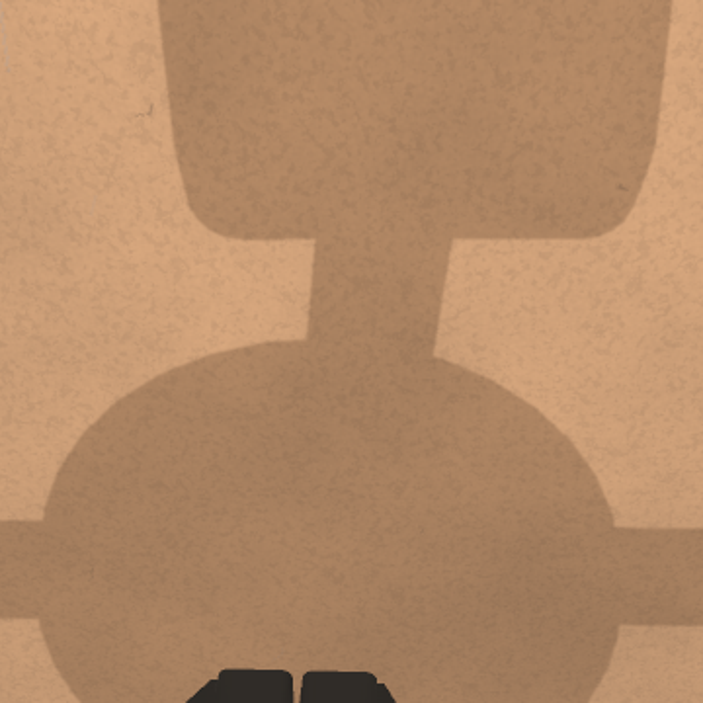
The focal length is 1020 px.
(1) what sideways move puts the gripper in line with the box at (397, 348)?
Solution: Right 0.4 inches
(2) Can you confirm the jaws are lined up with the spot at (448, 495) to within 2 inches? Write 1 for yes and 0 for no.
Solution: 1
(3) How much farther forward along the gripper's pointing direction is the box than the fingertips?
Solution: Around 2.3 inches
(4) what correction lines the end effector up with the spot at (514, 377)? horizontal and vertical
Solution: Right 1.0 inches; up 0.2 inches
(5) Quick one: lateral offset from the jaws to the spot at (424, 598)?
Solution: Right 0.5 inches
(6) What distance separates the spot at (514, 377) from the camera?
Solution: Around 6.1 inches
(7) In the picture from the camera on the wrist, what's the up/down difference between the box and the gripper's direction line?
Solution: Up 0.4 inches
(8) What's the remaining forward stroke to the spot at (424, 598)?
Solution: Around 2.6 inches
